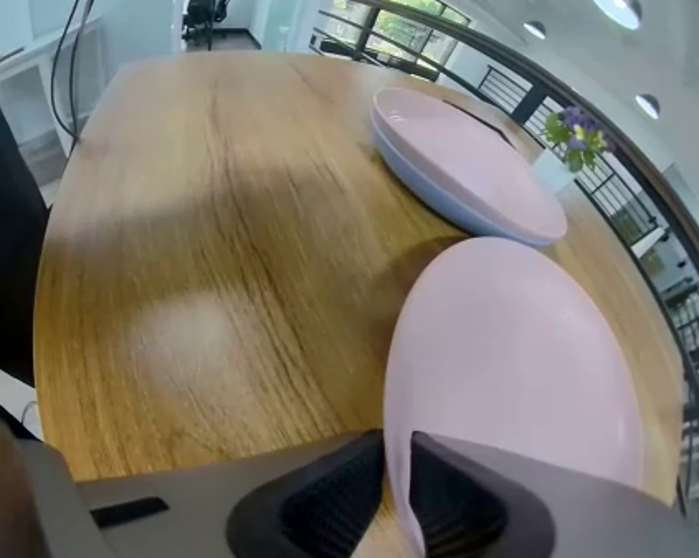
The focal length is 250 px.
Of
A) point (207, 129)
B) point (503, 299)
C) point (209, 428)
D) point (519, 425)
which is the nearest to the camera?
point (209, 428)

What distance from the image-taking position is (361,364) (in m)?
0.124

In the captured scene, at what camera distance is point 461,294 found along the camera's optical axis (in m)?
0.144

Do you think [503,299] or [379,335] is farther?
[503,299]

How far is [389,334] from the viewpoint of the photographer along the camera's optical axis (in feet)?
0.452

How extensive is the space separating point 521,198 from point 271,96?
0.323 m

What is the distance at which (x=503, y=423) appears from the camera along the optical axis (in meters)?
0.121

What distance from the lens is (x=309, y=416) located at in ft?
0.345

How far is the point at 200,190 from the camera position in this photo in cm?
16.4

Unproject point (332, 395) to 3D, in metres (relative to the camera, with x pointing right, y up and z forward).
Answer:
(-0.009, -0.056, 0.113)

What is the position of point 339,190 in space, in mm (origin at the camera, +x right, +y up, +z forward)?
(-9, 69, 195)

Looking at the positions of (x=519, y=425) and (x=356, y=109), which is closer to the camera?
(x=519, y=425)

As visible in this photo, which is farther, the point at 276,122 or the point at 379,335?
the point at 276,122

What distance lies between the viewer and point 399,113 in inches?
10.24

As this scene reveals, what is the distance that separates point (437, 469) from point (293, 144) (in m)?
0.252

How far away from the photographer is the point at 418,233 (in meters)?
0.191

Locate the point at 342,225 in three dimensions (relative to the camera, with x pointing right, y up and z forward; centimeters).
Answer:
(-0.5, 3.7, 17.5)

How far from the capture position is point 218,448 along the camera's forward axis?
0.294 feet

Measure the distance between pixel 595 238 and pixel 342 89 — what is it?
1.728 feet

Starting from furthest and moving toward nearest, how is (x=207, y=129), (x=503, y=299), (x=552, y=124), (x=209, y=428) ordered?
(x=552, y=124), (x=207, y=129), (x=503, y=299), (x=209, y=428)

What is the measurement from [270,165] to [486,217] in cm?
16.9

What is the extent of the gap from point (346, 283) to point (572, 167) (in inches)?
15.53

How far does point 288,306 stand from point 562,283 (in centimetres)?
21.1
